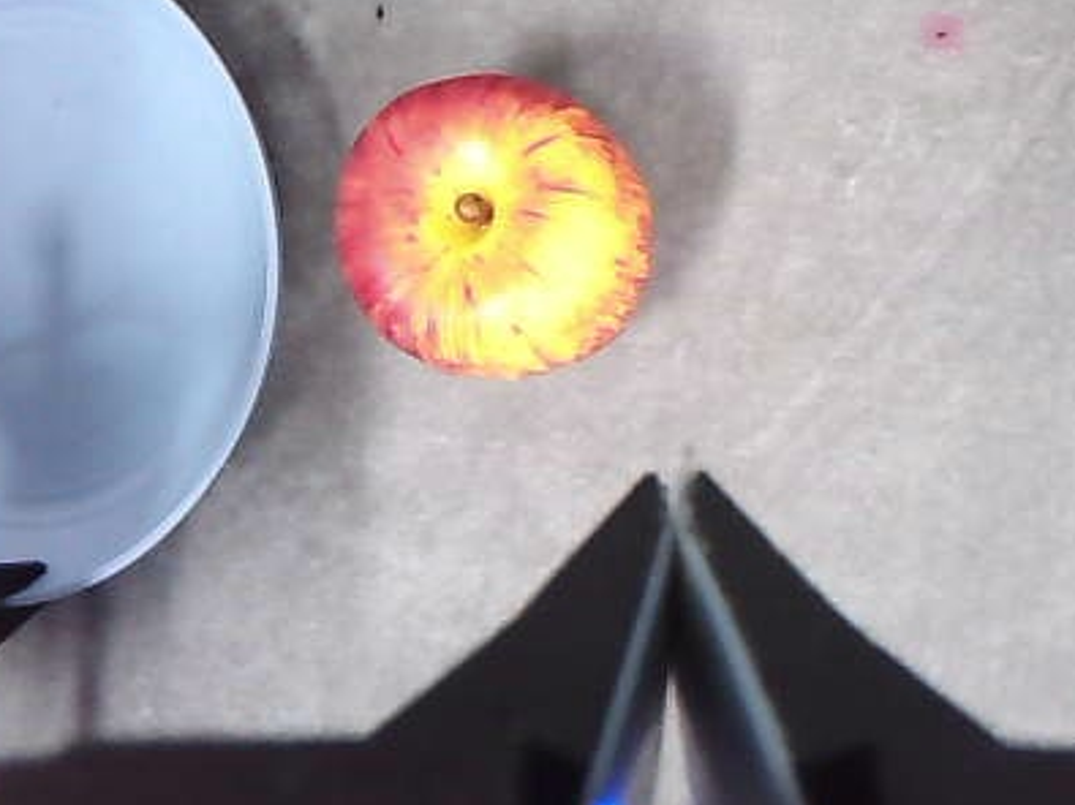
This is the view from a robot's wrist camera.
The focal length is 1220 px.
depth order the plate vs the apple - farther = plate
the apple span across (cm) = 8
